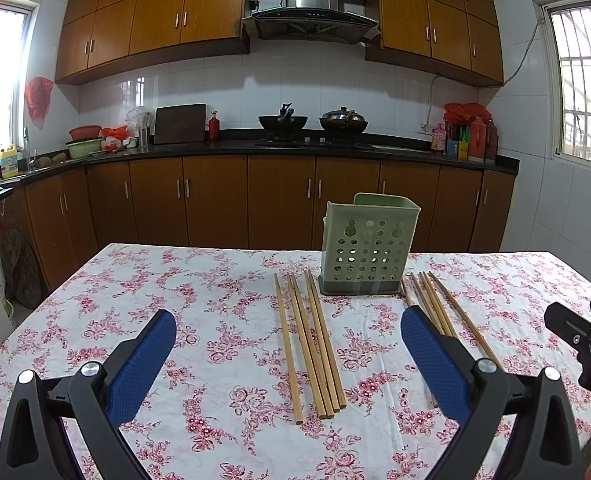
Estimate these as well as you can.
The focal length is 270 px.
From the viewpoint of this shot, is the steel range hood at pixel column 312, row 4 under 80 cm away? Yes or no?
no

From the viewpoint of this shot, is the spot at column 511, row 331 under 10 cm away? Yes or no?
no

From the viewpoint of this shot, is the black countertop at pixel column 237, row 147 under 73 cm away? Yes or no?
no

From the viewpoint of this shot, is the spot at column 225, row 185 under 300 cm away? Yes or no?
yes

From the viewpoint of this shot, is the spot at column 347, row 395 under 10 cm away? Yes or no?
no

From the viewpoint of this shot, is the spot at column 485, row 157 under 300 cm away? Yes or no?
yes

